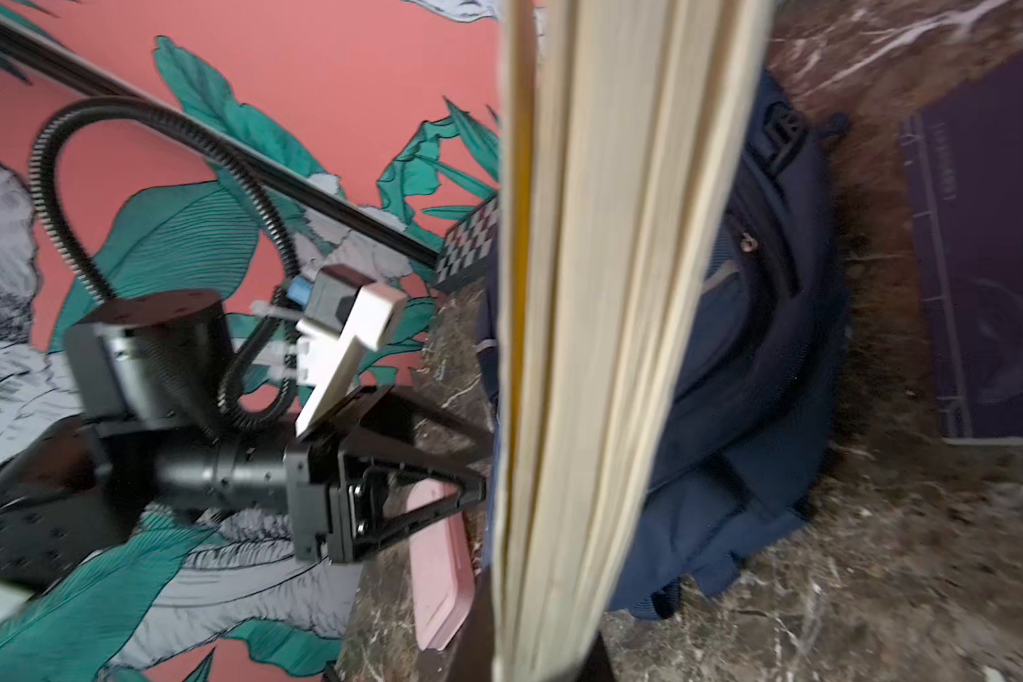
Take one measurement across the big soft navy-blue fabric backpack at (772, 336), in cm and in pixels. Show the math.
Physical span ≈ 26.0 cm
Edges: (700, 588), (824, 156)
Span in the image = √((824 - 700)² + (588 - 156)²) = 449 px
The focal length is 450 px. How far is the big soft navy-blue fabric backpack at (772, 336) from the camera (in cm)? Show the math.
Distance = focal length × physical span / span in the image = 450 × 26.0 / 449 = 26.1 cm
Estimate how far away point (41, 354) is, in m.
0.61
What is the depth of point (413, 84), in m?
0.61
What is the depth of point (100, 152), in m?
0.69
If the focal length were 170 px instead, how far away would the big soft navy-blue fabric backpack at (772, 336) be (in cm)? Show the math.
Distance = focal length × physical span / span in the image = 170 × 26.0 / 449 = 9.8 cm
